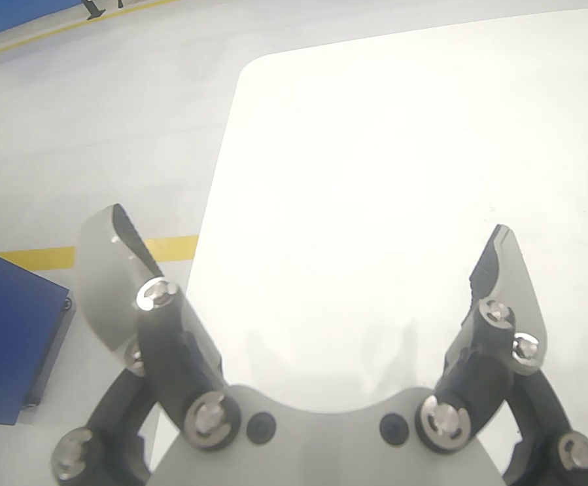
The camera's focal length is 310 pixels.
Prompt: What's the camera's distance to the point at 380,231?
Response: 29.9 centimeters.

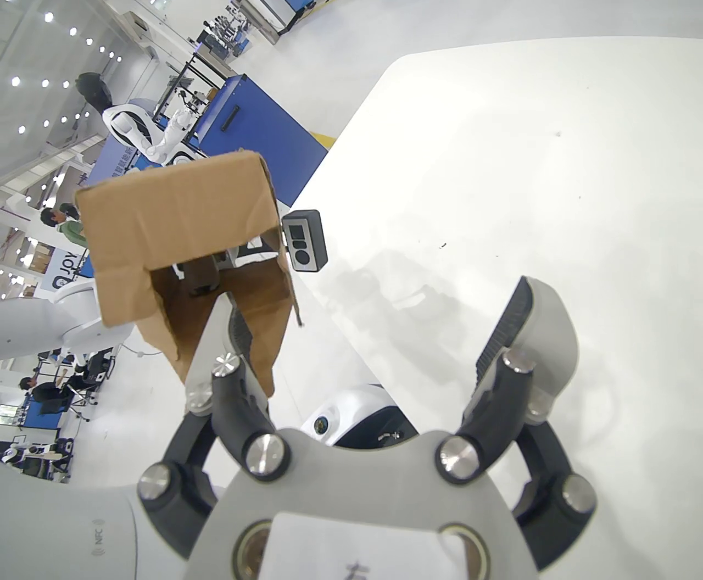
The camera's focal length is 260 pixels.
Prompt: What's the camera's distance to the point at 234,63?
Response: 531.0 centimeters.

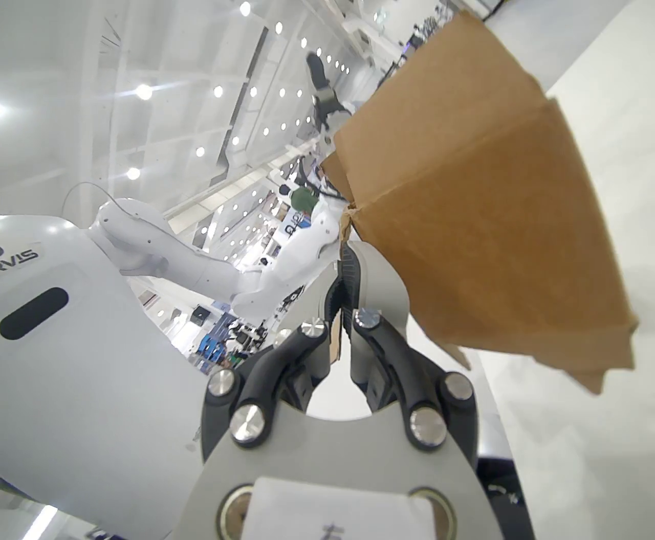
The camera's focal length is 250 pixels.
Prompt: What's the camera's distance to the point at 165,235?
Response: 44.1 centimeters.

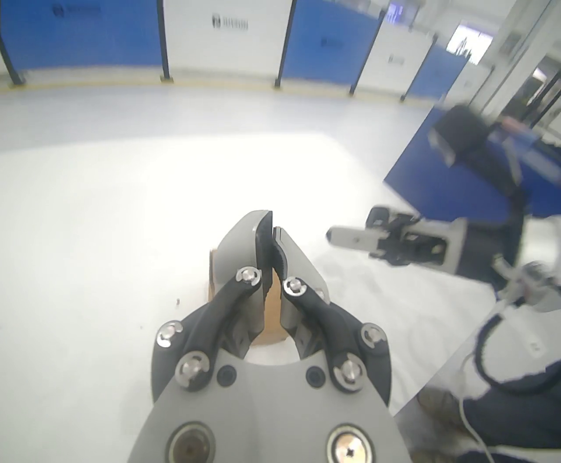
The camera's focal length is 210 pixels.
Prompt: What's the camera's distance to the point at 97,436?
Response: 15.9 centimeters.

